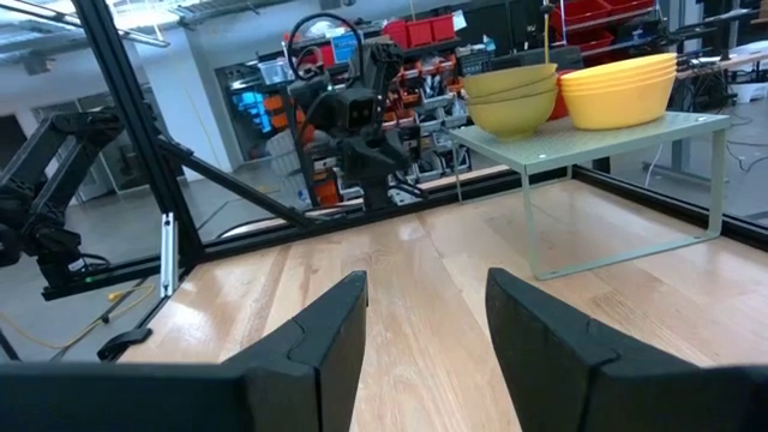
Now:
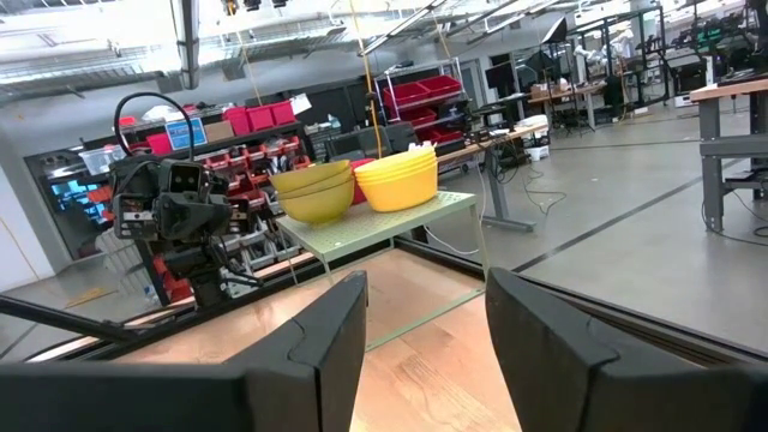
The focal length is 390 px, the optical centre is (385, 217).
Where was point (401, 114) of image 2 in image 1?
[568, 37]
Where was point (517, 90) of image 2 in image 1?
[736, 7]
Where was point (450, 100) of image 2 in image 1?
[636, 19]
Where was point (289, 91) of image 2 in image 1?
[445, 7]
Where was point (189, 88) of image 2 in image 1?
[347, 4]
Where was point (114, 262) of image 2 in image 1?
[279, 165]
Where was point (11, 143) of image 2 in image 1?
[206, 55]
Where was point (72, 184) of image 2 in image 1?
[245, 95]
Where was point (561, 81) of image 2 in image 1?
out of view
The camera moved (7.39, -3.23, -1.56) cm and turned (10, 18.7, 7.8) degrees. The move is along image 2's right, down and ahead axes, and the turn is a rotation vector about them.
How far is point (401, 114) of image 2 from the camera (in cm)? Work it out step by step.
Match in image 1: (568, 37)
Lens distortion: small
With the camera's turn undone = (568, 37) rotated by (-10, -18.7, -7.8) degrees = (405, 113)
Disparity in x = 405 - 401 = 4 px, too small to triangulate
Depth by eye ≈ 432.8 cm
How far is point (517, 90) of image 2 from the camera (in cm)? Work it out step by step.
Match in image 1: (736, 7)
Lens distortion: small
With the camera's turn undone = (736, 7) rotated by (-10, -18.7, -7.8) degrees = (520, 90)
Disparity in x = 520 - 517 = 3 px, too small to triangulate
Depth by eye ≈ 518.1 cm
